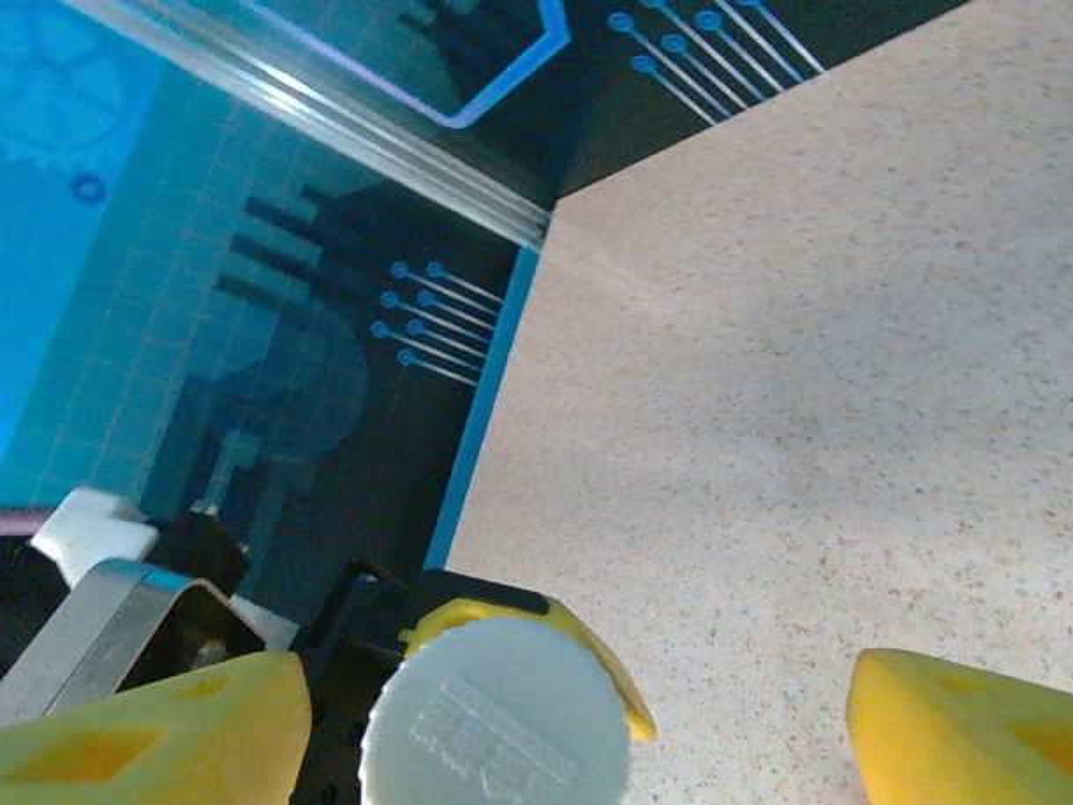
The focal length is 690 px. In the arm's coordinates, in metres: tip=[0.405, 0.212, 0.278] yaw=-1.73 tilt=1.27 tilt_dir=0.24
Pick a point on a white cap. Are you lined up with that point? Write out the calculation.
White cap: pixel (495, 744)
Spot straight below the gripper: right of the picture
Offset right in the picture ~ -0.021 m
Offset up in the picture ~ -0.004 m
Picture right, in the arm's axes = (cos(yaw), sin(yaw)) = (cos(-1.73), sin(-1.73)) = (-0.159, -0.987)
Picture up, in the arm's axes = (-sin(yaw), cos(yaw)) = (0.987, -0.159)
Move = offset right * picture right + offset up * picture up = -0.021 * (-0.159, -0.987) + (-0.004) * (0.987, -0.159) = (-0.001, 0.021) m
New position = tip + move = (0.405, 0.212) + (-0.001, 0.021) = (0.404, 0.233) m
Length of the move = sqrt((-0.001)**2 + 0.021**2) = 0.021 m
Lined up (within 0.02 m)? 0.021 >= 0.02, so no
